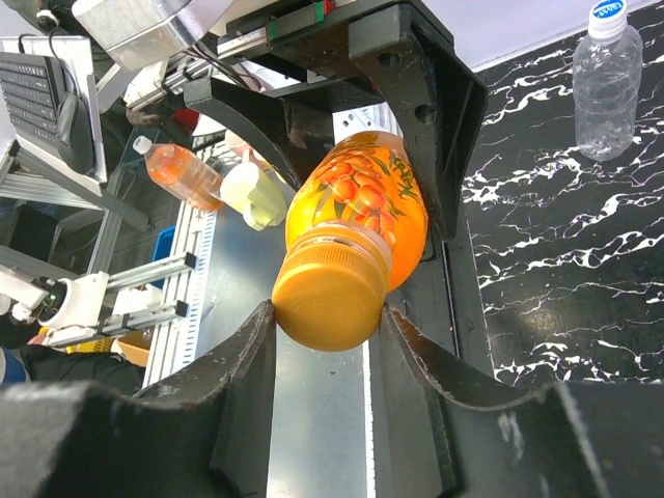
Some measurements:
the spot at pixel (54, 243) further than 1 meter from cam Yes.
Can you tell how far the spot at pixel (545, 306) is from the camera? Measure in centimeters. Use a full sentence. Relative to the camera, the spot at pixel (545, 306) sits at a depth of 49.6 centimeters.
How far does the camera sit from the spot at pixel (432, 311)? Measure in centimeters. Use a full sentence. The spot at pixel (432, 311) is at a depth of 56.1 centimeters.
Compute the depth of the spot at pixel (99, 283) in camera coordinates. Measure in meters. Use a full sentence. From the lens, the spot at pixel (99, 283) is about 0.918 meters away.
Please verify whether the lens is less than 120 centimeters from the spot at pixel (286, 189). Yes.
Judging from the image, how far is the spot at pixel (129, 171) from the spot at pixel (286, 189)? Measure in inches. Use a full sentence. The Euclidean distance from the spot at pixel (129, 171) to the spot at pixel (286, 189) measures 95.5 inches.
